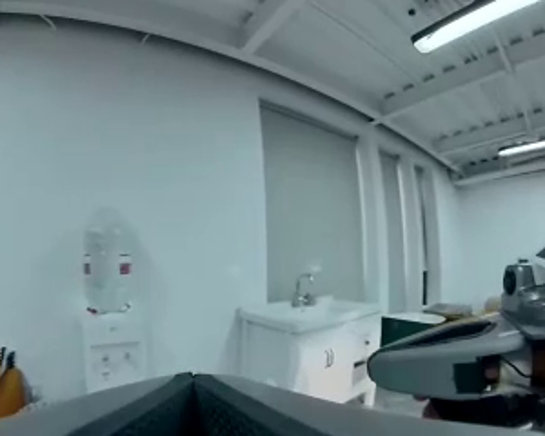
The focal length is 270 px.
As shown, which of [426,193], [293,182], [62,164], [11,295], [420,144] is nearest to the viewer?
[11,295]

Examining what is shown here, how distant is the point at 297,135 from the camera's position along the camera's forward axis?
9.222 feet

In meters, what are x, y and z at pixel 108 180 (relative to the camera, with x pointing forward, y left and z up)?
(1.456, 0.976, 0.247)

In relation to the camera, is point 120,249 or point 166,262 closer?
point 120,249

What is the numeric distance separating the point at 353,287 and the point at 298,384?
5.724ft

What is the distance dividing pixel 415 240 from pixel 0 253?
469.1 cm

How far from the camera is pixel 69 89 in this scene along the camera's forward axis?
136.5 cm

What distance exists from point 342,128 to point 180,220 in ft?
7.691

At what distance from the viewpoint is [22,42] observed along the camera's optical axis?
46.32 inches

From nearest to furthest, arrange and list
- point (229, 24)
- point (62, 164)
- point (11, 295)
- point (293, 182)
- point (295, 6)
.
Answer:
point (11, 295) → point (62, 164) → point (295, 6) → point (229, 24) → point (293, 182)

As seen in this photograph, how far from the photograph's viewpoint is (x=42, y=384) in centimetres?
100.9

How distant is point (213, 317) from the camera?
1.778 meters

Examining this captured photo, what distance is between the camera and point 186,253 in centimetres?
172.1

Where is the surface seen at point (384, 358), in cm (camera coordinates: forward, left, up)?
(18.2, -8.2, -9.5)

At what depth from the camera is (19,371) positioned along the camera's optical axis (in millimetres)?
917

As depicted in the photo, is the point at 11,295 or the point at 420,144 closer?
the point at 11,295

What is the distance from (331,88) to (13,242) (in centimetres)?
295.6

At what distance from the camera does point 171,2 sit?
5.484ft

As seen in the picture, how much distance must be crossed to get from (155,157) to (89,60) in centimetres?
84.7

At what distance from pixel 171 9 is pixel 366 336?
2.827 m

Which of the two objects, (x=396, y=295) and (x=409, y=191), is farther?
(x=409, y=191)

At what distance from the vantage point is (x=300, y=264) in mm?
2550

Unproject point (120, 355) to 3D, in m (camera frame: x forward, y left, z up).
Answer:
(1.100, 0.714, -0.683)
